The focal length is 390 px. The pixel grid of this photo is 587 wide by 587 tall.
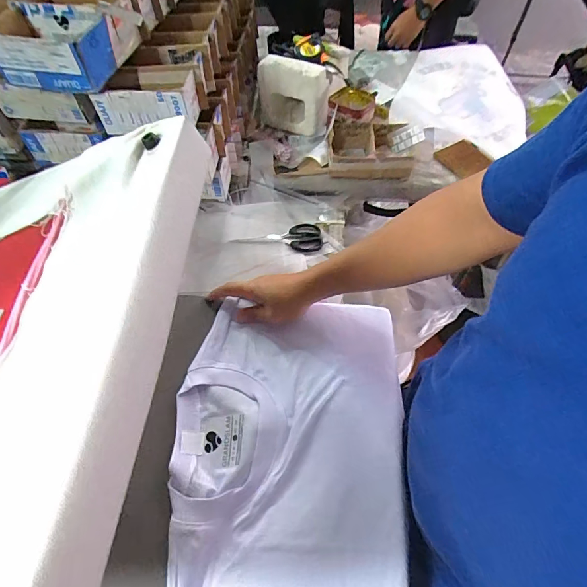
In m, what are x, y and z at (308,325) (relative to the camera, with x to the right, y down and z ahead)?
(0.021, 0.044, 0.542)

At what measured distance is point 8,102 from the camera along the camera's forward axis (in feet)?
2.258

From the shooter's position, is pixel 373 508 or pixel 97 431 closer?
pixel 97 431

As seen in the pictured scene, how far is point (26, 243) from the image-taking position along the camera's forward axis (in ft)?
1.093

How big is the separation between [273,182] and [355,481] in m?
0.625

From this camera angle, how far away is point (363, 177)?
84.5 cm

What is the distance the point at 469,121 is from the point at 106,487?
42.58 inches

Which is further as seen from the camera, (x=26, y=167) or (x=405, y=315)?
(x=405, y=315)

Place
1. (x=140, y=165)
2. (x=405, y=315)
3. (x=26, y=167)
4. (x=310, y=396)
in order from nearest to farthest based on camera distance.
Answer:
(x=140, y=165), (x=310, y=396), (x=26, y=167), (x=405, y=315)

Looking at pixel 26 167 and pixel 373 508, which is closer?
pixel 373 508

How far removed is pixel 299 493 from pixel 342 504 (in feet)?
0.157

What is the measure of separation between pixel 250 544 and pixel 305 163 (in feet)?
2.303

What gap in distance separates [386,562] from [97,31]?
0.793 m

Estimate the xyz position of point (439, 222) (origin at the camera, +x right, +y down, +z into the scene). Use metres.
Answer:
(0.153, -0.074, 0.410)

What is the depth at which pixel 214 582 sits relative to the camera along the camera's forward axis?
0.392 meters

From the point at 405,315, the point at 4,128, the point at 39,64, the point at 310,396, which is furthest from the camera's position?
the point at 405,315

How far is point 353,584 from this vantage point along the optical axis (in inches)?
15.40

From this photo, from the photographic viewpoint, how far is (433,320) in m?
1.073

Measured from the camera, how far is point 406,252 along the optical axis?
1.464 feet

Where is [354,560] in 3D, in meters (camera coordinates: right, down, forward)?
(0.063, 0.273, 0.400)

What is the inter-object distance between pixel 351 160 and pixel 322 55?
27.1 cm

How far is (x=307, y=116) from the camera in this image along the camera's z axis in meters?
0.914

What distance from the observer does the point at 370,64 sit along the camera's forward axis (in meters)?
1.118
